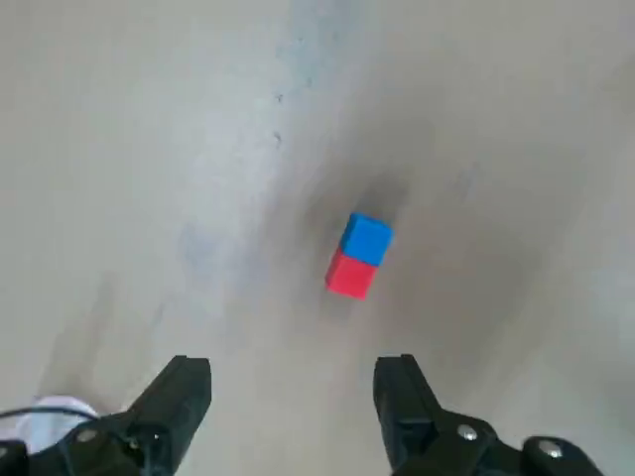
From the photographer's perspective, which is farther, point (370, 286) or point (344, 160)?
point (370, 286)

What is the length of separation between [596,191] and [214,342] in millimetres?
411

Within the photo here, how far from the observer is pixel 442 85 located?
34.5cm

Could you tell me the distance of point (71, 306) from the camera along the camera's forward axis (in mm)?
370

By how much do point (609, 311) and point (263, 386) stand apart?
38.1 centimetres

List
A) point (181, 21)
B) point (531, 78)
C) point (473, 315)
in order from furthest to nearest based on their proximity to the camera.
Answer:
point (473, 315), point (531, 78), point (181, 21)

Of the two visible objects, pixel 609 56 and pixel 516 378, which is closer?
pixel 609 56

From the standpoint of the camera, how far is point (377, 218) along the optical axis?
369mm

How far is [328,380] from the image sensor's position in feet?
1.33

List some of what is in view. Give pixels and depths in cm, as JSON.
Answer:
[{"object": "red magnetic block", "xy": [349, 274], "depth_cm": 34.4}, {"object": "blue magnetic block", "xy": [368, 238], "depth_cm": 33.7}]

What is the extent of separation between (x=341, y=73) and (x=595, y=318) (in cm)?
37.1

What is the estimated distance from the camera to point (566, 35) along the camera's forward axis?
13.47 inches

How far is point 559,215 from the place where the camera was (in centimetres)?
38.2

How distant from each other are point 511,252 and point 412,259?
4.05 inches

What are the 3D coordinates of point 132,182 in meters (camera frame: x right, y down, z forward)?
(-0.171, -0.054, 0.346)

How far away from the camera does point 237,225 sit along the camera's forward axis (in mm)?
361

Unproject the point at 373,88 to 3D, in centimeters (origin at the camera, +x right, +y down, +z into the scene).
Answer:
(4.7, -13.7, 34.1)

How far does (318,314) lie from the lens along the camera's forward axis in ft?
1.27
